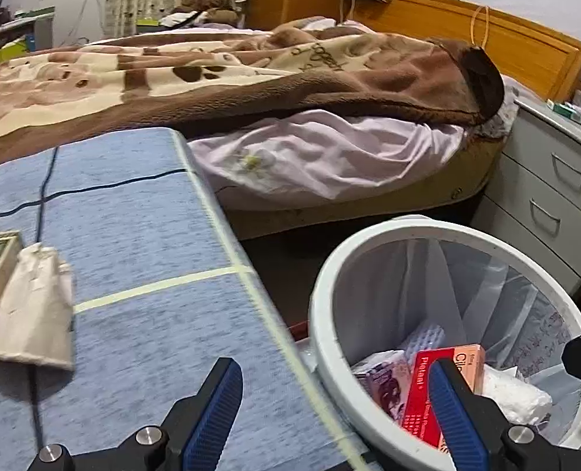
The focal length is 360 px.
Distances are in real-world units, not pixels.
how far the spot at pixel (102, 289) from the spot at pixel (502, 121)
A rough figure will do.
94 centimetres
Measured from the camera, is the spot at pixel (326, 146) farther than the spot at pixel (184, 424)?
yep
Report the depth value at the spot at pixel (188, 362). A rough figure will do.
19 centimetres
